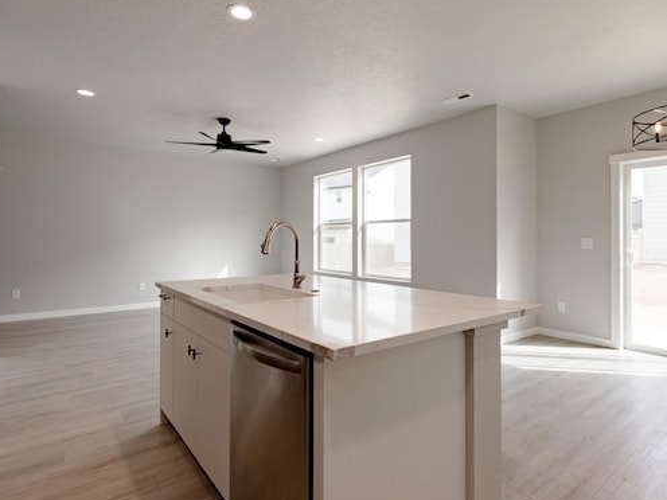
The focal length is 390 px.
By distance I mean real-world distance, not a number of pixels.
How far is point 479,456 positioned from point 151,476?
1604 millimetres

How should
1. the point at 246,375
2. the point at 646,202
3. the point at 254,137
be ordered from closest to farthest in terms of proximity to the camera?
the point at 246,375 < the point at 646,202 < the point at 254,137

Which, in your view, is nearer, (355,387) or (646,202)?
(355,387)

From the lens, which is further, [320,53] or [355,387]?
[320,53]

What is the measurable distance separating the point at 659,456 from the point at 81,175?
7.47 meters

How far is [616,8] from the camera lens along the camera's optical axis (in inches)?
90.1

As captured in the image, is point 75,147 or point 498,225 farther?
point 75,147

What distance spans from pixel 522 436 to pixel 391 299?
1.32m

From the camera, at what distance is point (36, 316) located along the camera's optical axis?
6122 mm

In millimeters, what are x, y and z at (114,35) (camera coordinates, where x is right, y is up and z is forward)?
(-1557, 1547, 2908)

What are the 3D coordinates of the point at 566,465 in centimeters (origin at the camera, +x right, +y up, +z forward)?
(122, -112, 199)

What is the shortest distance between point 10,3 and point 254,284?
7.59ft

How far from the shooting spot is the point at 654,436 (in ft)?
7.31

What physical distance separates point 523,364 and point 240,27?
3.66 m

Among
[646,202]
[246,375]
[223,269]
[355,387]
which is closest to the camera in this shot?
[355,387]

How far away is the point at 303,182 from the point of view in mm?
7582

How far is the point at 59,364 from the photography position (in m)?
3.95

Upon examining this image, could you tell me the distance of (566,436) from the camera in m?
2.28

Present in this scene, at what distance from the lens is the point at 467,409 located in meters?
1.45

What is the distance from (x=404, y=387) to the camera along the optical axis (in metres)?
1.29

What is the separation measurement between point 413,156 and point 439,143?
471mm

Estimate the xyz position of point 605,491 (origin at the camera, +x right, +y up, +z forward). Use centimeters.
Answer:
(128, -113, 178)

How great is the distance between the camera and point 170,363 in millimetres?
2441
